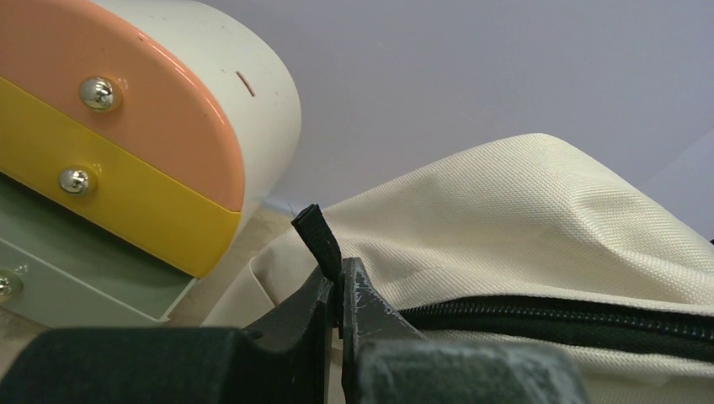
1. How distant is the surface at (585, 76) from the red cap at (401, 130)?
I can't spot any red cap.
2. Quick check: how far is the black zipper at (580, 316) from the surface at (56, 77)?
32.6cm
